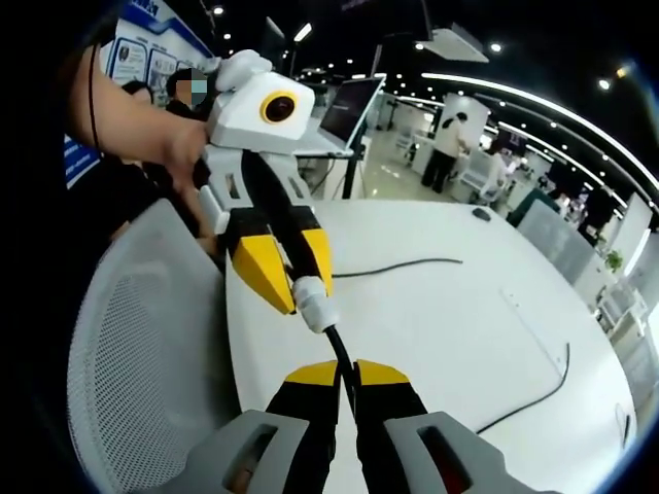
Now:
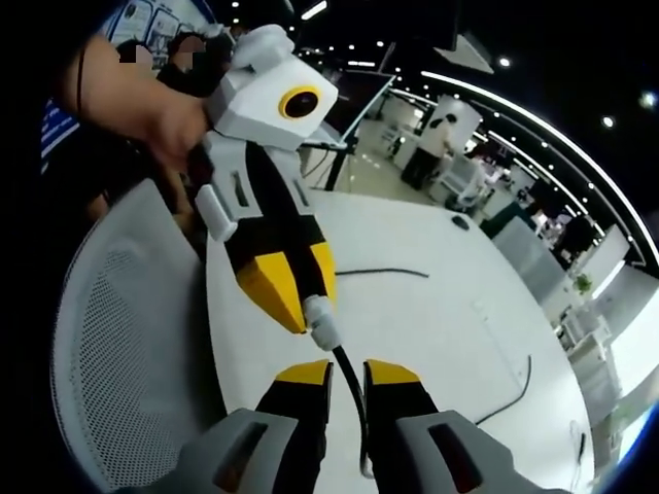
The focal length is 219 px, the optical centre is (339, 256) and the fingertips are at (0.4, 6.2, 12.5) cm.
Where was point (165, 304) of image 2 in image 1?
[186, 314]
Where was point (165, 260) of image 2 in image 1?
[185, 274]
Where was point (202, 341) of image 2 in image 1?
[223, 351]
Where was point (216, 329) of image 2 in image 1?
[236, 340]
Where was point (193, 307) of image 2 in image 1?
[216, 321]
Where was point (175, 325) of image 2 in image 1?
[199, 340]
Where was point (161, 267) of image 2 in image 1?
[181, 280]
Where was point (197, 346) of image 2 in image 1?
[219, 360]
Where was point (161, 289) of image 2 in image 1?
[182, 300]
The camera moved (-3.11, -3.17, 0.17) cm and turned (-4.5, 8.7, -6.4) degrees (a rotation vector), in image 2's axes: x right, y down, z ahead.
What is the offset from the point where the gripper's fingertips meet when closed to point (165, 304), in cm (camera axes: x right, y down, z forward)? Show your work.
In image 1: (186, 314)
Lens distortion: too large to triangulate
Depth ≈ 21.0 cm
Right of the camera ≈ -22.5 cm
Down from the camera ≈ 6.2 cm
Offset = (right, down, depth) − fingertips = (-22.5, 6.2, 21.0) − (0.4, 6.2, 12.5) = (-22.9, 0.0, 8.5) cm
Between the fingers? no
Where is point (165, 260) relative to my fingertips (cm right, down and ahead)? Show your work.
In image 1: (185, 274)
Lens distortion: too large to triangulate
Depth ≈ 22.7 cm
Right of the camera ≈ -23.7 cm
Down from the camera ≈ 0.6 cm
Offset = (right, down, depth) − fingertips = (-23.7, 0.6, 22.7) − (0.4, 6.2, 12.5) = (-24.1, -5.6, 10.2) cm
Between the fingers? no
